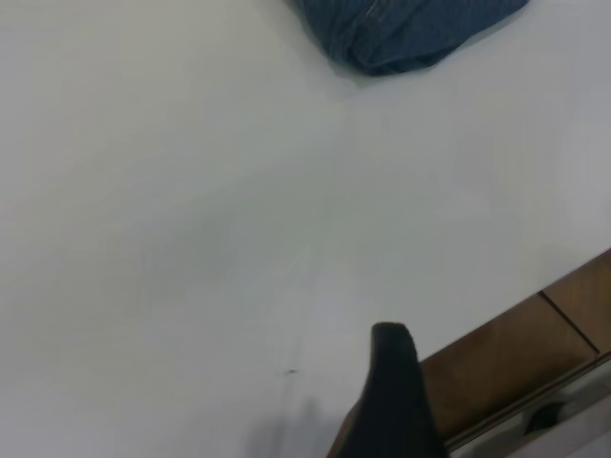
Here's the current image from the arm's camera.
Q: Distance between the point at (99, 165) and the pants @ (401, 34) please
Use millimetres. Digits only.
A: 232
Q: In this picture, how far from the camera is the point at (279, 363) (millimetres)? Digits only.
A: 382
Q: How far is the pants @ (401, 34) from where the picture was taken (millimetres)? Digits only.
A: 421
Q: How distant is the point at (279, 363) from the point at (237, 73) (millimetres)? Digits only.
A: 211
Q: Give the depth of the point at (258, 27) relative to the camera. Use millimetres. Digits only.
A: 441
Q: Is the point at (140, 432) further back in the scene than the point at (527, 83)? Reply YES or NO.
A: NO.
